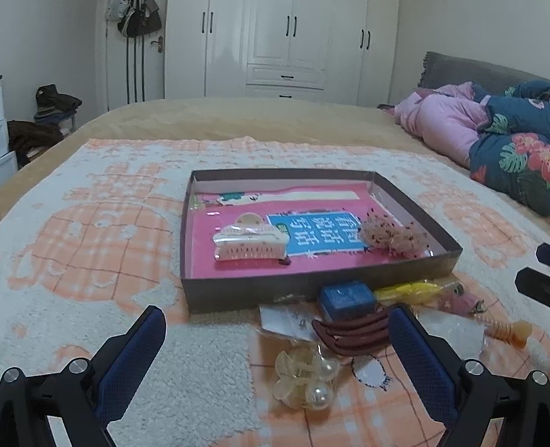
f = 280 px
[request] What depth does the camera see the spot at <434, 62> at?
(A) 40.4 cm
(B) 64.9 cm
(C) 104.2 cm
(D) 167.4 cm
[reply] D
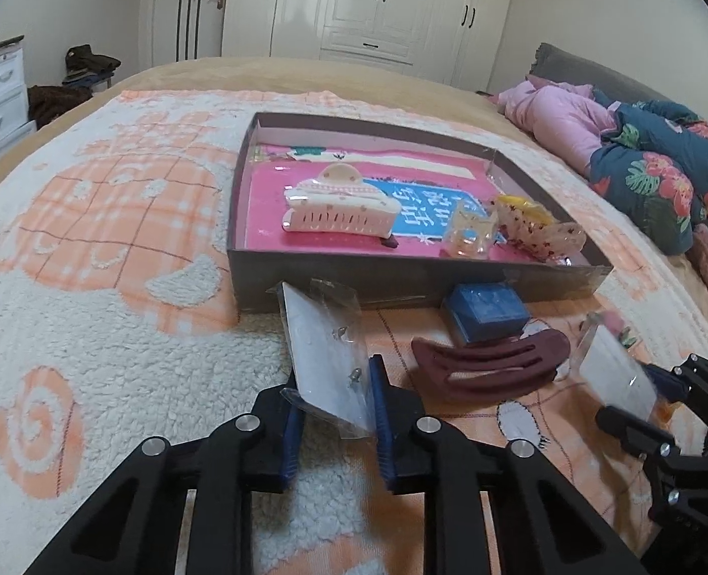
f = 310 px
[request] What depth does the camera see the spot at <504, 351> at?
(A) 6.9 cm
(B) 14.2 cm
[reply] B
